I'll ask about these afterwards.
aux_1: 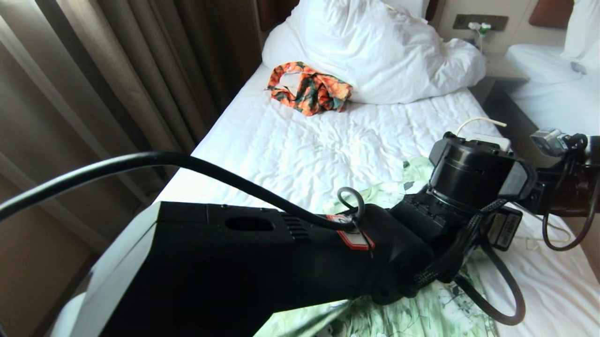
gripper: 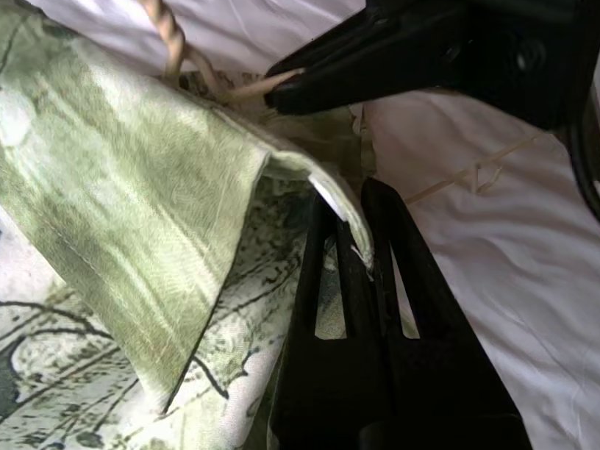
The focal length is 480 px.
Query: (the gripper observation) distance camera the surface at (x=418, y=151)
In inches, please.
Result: ~16.5 in
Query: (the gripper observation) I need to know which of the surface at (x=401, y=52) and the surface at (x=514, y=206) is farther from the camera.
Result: the surface at (x=514, y=206)
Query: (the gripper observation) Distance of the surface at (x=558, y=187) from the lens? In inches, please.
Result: ~17.1 in
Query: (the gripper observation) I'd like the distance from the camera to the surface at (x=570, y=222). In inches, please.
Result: ~16.5 in
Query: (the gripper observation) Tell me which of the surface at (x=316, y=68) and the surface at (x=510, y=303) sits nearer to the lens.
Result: the surface at (x=316, y=68)
